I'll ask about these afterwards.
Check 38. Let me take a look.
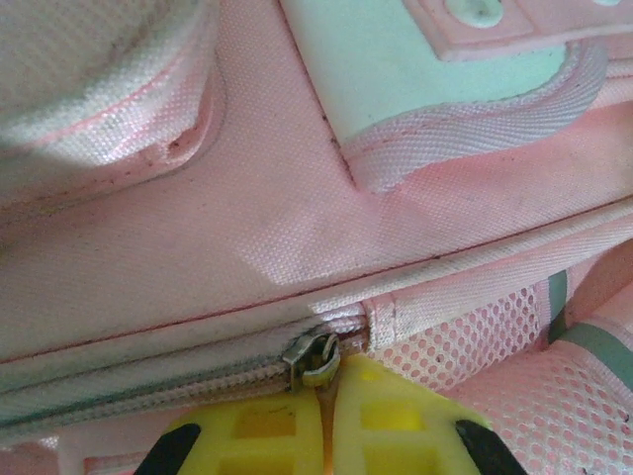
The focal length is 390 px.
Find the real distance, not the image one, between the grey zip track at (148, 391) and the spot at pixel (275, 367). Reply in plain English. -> Roughly 2 centimetres.
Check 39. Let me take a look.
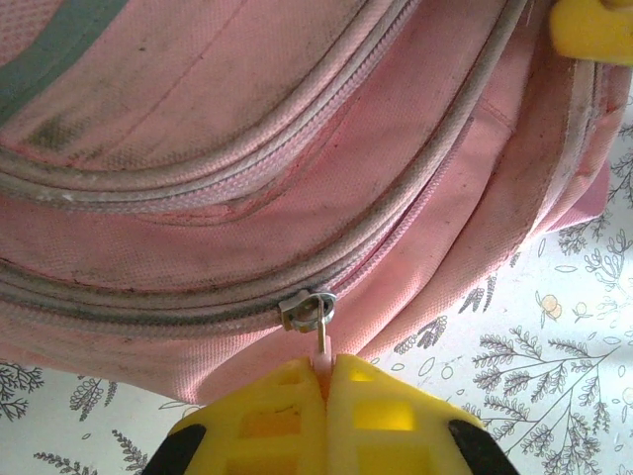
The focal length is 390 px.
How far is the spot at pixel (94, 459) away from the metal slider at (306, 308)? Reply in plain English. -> Approximately 12 centimetres.
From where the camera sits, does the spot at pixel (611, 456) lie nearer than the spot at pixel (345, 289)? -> no
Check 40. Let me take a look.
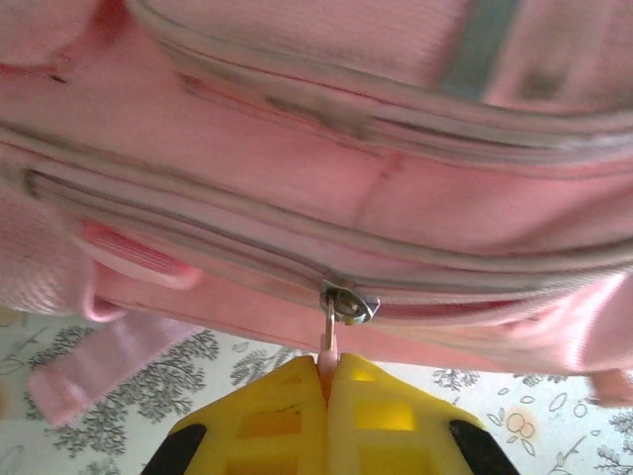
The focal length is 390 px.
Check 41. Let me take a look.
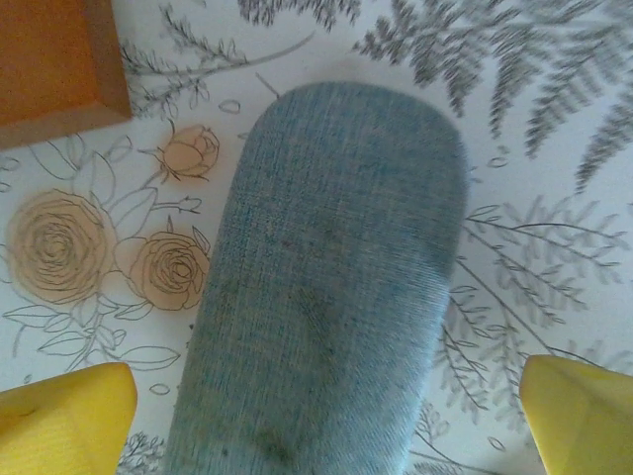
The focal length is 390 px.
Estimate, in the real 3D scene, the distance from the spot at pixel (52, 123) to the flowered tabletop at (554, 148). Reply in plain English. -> I'd say 16 centimetres.
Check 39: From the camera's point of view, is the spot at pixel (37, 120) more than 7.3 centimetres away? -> yes
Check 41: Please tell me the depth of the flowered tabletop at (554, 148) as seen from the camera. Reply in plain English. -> Somewhere near 12 centimetres.
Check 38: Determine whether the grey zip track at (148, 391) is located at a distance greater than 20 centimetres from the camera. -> no
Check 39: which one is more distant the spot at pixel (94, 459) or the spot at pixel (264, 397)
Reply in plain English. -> The spot at pixel (94, 459) is deeper.
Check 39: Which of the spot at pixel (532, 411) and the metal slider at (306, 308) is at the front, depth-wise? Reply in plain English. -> The metal slider at (306, 308) is closest.
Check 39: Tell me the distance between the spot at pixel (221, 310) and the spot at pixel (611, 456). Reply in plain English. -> They're about 22 centimetres apart.
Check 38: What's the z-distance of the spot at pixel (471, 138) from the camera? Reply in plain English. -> I'd say 8 centimetres.
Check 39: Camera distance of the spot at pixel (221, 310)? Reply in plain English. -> It's 11 centimetres away.
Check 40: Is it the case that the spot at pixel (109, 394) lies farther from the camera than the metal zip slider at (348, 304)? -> yes
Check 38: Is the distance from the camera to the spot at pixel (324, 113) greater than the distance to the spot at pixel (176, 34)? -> yes
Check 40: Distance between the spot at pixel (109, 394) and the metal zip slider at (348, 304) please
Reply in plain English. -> roughly 15 centimetres
